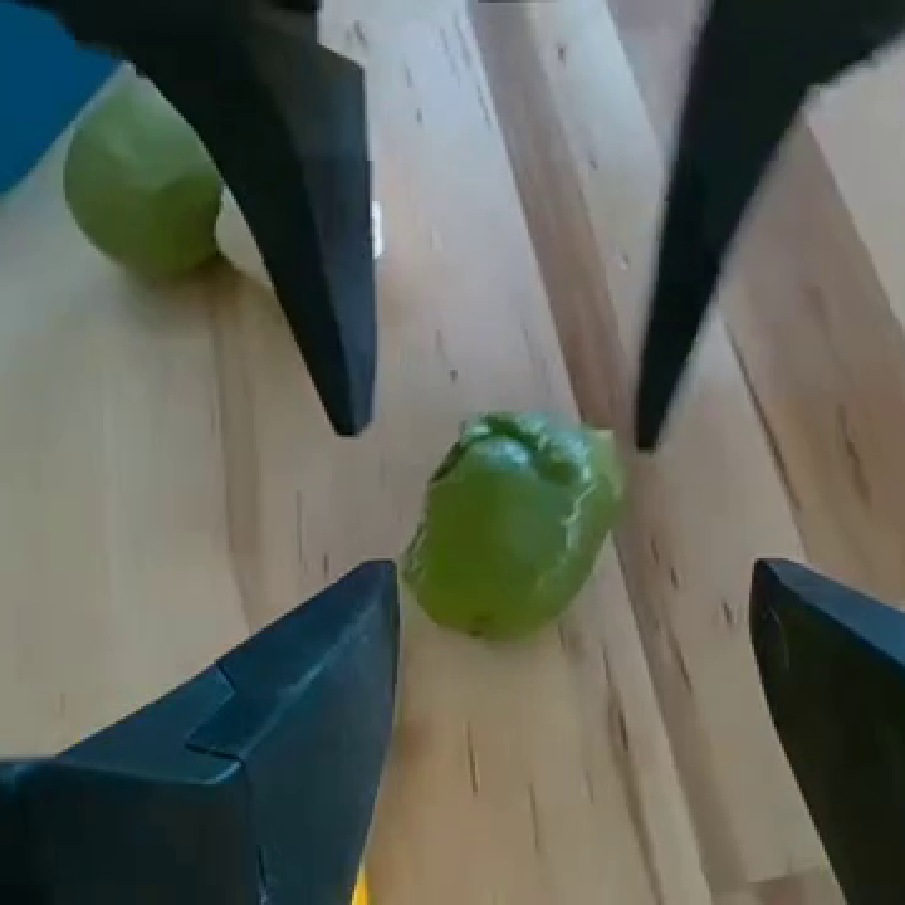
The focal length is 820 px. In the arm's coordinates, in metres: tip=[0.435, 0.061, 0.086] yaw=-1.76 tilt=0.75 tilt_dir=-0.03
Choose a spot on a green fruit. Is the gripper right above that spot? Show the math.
Green fruit: pixel (529, 481)
Spot straight below the gripper: (615, 673)
Gap right in the image ≈ -0.015 m
Gap up in the image ≈ 0.034 m
Image right, in the arm's axes = (cos(yaw), sin(yaw)) = (cos(-1.76), sin(-1.76)) = (-0.188, -0.982)
Image up, in the arm's axes = (-sin(yaw), cos(yaw)) = (0.982, -0.188)
Move = gap right * image right + gap up * image up = -0.015 * (-0.188, -0.982) + 0.034 * (0.982, -0.188) = (0.036, 0.008) m
Goal = tip + move = (0.435, 0.061) + (0.036, 0.008) = (0.471, 0.069) m
Length of the move = sqrt(0.036^2 + 0.008^2) = 0.037 m
Lined up (within 0.02 m)? 0.037 >= 0.02, so no
